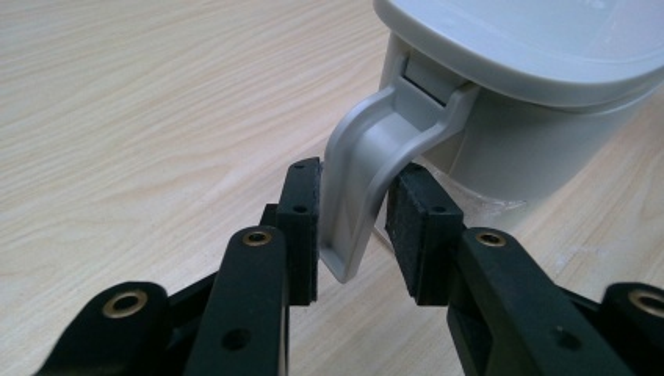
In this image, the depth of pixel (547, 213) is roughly 18.5 centimeters.
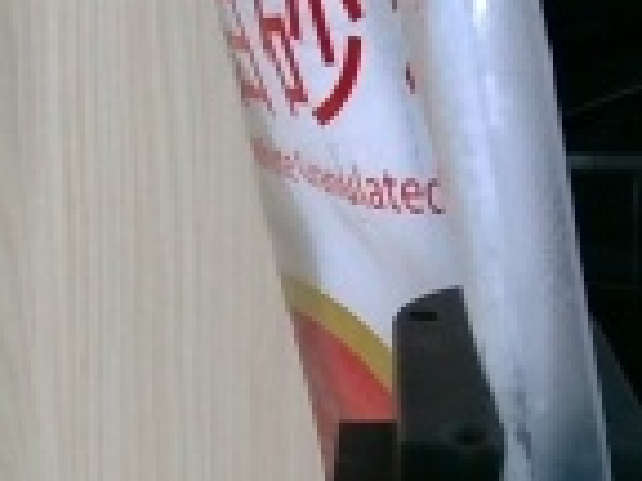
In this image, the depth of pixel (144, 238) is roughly 37.3 centimeters.
